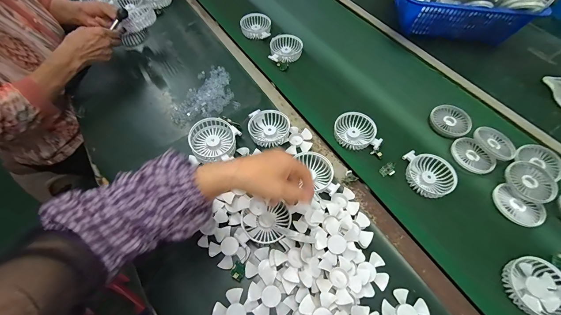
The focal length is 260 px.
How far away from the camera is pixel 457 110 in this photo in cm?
62.3

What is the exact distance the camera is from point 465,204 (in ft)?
1.66

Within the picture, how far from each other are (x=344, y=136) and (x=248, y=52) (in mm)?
396

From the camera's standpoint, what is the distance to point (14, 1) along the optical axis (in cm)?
59.5

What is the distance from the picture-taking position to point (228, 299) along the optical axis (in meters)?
0.42

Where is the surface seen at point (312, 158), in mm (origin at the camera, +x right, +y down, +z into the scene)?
(68, 1, 538)

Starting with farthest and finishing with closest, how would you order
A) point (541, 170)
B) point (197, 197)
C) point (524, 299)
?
point (541, 170) → point (524, 299) → point (197, 197)

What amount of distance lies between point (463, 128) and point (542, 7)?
429 millimetres

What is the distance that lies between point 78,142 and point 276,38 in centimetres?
64.0

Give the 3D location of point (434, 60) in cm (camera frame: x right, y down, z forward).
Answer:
(43.8, -27.7, 73.7)

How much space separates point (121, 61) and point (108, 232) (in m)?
0.58

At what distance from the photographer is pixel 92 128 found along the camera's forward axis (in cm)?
70.6

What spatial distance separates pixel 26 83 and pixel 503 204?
1009 mm

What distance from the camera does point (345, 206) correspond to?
48.9 centimetres

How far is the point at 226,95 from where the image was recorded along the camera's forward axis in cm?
64.8

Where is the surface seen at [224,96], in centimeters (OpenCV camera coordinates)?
(-14.0, -15.2, 64.6)

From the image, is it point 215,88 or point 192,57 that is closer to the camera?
point 215,88

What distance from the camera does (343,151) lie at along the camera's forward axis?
22.52 inches

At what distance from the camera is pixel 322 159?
1.762ft

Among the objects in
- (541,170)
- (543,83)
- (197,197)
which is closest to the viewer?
(197,197)

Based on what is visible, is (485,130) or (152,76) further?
(152,76)

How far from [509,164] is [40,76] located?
40.27 inches
